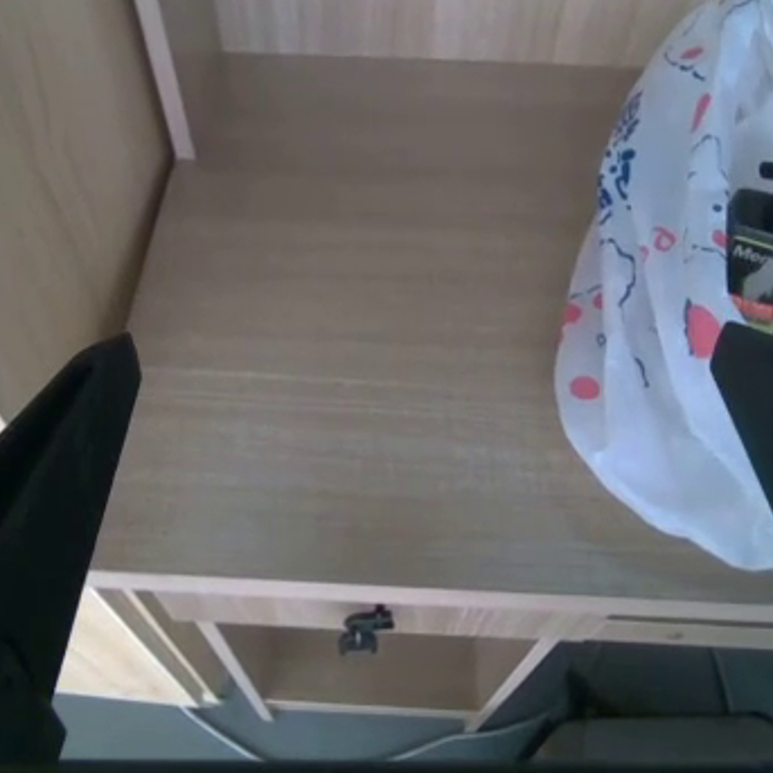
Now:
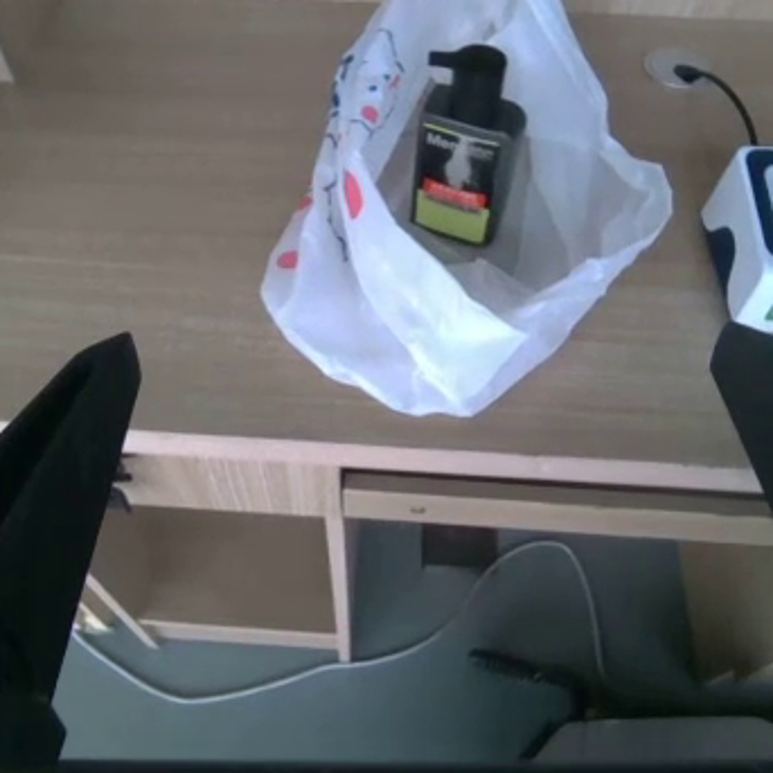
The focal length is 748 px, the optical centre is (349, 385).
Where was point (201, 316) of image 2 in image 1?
[471, 445]
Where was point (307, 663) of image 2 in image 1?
[430, 735]
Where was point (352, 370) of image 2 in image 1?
[684, 522]
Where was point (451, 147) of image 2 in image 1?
[762, 260]
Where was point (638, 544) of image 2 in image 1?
hidden
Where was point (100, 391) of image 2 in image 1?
on the gripper
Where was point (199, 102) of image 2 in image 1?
[403, 182]
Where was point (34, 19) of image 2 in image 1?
[208, 87]
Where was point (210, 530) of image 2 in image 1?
hidden
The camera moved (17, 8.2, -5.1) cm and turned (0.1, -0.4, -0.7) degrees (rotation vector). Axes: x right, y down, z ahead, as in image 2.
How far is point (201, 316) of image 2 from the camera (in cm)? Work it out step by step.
Same point in image 1: (471, 445)
Lens distortion: small
Without the rotation = (471, 445) rotated by (-0.1, 0.4, 0.7) degrees = (476, 448)
Shift in x = 476 − 201 = 275 px
Pixels from centre = 476 − 349 = 127 px
Depth = (focal length × move right − pixels from centre × move ahead) / shift = (748 × 17 − 127 × (-5.1)) / 275 = (12716 − (-647.7)) / 275 = 13363.7 / 275 = 48.6 cm
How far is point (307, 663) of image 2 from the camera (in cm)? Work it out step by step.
Same point in image 1: (430, 735)
Lens distortion: small
Without the rotation = (430, 735) rotated by (-0.1, 0.4, 0.7) degrees = (431, 738)
Shift in x = 431 − 307 = 124 px
Pixels from centre = 431 − 349 = 82 px
Depth = (focal length × move right − pixels from centre × move ahead) / shift = (748 × 17 − 82 × (-5.1)) / 124 = (12716 − (-418.2)) / 124 = 13134.2 / 124 = 105.9 cm
